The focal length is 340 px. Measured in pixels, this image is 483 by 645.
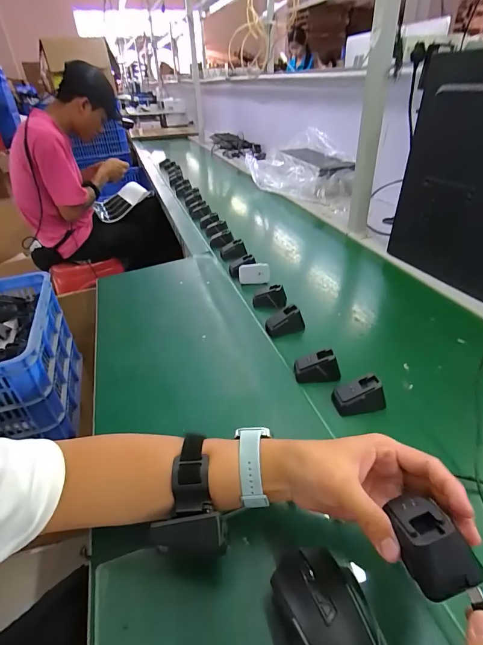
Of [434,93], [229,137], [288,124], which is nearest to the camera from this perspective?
[434,93]

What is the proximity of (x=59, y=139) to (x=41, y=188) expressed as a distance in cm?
20.6

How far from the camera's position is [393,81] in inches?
38.35

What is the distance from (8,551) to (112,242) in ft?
4.659

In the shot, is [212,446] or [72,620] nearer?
[212,446]

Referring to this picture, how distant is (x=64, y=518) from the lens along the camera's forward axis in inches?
13.25

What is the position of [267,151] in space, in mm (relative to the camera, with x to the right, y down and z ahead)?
(147, -980, 1973)

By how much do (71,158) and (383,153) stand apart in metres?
1.159

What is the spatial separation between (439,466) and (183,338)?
0.475 metres

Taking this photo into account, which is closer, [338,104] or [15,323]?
[15,323]

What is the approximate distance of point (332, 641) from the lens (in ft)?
0.834

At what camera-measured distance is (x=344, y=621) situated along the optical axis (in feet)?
0.868

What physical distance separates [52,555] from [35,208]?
4.076 ft

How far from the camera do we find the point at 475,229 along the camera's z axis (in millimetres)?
735

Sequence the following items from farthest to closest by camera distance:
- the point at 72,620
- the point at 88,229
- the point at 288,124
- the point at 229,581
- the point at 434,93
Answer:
the point at 288,124, the point at 88,229, the point at 434,93, the point at 72,620, the point at 229,581

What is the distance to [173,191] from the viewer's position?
58.70 inches

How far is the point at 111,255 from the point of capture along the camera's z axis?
5.072ft

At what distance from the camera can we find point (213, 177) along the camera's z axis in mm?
2205

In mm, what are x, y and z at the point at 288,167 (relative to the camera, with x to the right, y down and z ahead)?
(193, -638, 1421)

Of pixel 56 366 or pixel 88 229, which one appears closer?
pixel 56 366

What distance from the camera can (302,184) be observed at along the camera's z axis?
1258 millimetres

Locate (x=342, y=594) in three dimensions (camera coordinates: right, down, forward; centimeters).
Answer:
(8.3, 22.3, 28.1)

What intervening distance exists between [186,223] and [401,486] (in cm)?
106.0
